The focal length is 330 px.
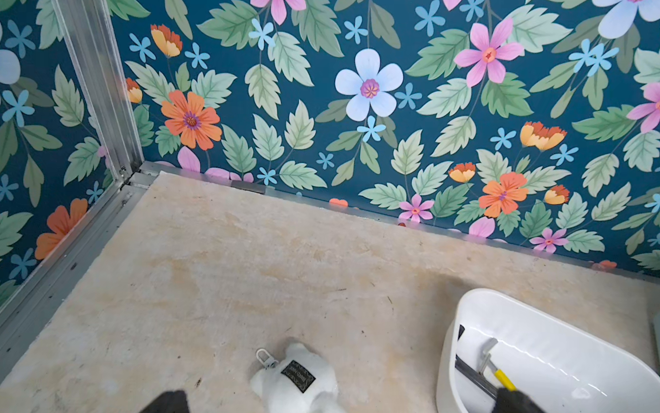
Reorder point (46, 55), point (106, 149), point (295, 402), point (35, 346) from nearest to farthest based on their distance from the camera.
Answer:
point (295, 402) < point (35, 346) < point (46, 55) < point (106, 149)

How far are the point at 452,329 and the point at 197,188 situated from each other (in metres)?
0.407

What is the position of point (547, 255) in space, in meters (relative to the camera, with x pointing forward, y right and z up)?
(0.551, 0.385, -0.082)

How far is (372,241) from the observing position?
1.653 feet

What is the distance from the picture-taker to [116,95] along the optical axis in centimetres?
48.2

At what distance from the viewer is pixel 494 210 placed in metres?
0.525

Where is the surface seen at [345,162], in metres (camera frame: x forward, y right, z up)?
(0.509, 0.024, 0.063)

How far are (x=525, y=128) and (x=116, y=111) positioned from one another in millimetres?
576

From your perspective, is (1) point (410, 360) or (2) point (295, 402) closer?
(2) point (295, 402)

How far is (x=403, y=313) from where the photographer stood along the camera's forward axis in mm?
419

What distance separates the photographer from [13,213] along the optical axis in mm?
391

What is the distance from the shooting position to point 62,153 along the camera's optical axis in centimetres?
44.3

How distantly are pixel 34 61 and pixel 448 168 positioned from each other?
0.526m

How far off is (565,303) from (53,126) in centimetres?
74.2

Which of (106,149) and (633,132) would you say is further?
(106,149)

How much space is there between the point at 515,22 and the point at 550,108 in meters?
0.120

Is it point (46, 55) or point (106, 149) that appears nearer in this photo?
point (46, 55)

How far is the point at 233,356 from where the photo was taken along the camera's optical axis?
34.9cm

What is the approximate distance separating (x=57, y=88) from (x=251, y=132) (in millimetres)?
229

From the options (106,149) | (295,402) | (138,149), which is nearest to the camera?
(295,402)

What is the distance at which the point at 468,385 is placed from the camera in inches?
14.02

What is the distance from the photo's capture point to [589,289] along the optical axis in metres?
0.511

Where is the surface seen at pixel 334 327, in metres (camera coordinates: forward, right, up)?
(0.389, 0.007, -0.137)
